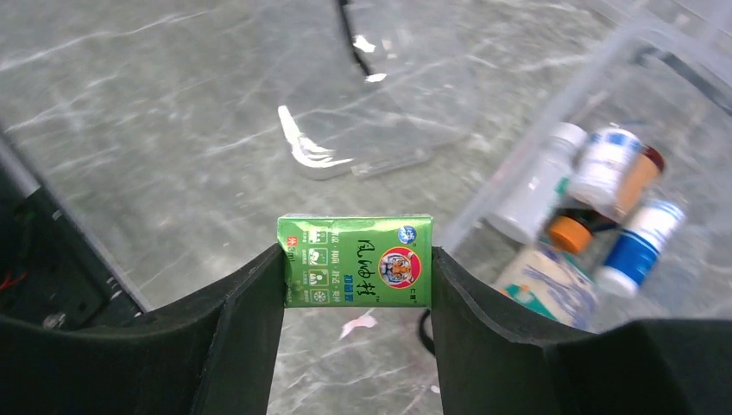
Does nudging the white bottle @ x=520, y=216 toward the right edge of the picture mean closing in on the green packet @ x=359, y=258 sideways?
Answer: no
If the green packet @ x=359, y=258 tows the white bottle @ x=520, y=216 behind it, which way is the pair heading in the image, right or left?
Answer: left
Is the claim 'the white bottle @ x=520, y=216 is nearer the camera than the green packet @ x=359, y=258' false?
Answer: yes
